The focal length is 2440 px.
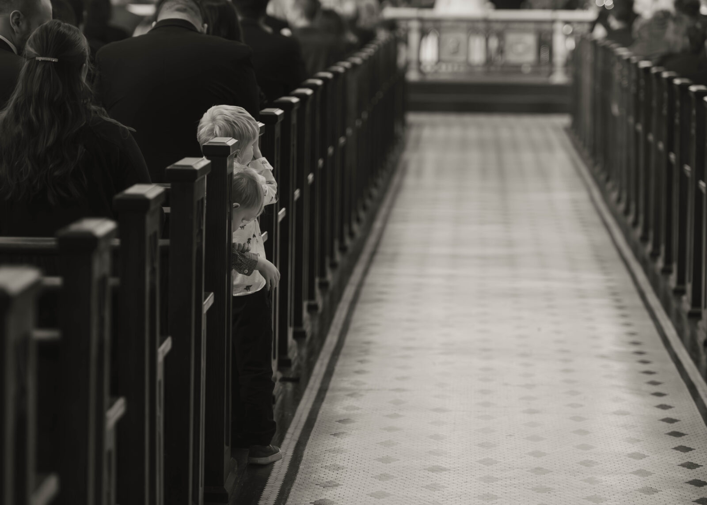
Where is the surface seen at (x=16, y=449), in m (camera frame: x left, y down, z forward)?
(0.53, 0.31, 3.86)

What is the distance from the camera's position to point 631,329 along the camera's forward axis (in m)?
12.8

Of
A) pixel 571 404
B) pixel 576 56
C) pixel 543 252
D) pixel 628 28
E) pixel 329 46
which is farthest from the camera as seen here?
pixel 576 56

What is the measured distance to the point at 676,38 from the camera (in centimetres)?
1767

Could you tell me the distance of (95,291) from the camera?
4.45 m

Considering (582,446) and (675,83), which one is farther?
(675,83)

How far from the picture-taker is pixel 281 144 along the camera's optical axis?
1035 cm

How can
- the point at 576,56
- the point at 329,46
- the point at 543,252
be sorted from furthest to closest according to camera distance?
1. the point at 576,56
2. the point at 329,46
3. the point at 543,252

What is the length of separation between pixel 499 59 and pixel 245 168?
32508 millimetres

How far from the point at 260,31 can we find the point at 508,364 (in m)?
2.39

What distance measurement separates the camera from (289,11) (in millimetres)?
38282

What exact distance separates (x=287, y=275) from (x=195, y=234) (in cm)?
452

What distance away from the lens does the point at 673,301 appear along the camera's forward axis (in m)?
14.0

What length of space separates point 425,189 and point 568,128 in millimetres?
10661

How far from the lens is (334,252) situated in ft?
52.3

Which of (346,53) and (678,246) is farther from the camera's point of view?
(346,53)

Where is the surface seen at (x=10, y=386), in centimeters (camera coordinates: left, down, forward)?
(51, 20, 361)

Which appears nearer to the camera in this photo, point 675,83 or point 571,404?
point 571,404

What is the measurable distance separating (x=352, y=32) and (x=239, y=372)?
21003 mm

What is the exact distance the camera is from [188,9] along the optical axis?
946 cm

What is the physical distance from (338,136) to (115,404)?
33.9 feet

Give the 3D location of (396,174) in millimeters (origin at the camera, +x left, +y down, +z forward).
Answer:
(-442, -810, 25288)

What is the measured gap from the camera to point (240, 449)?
8806 mm
